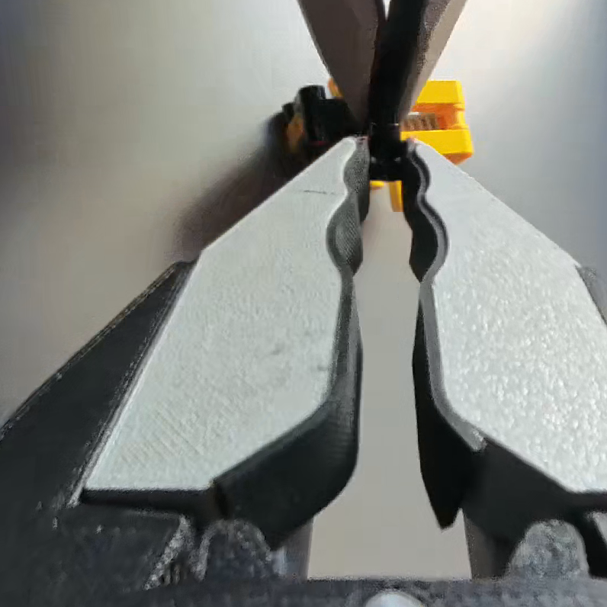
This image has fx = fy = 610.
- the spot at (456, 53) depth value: 9.3 in
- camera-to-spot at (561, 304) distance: 3.3 in
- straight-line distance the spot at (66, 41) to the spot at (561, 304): 5.7 in
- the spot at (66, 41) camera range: 6.4 in
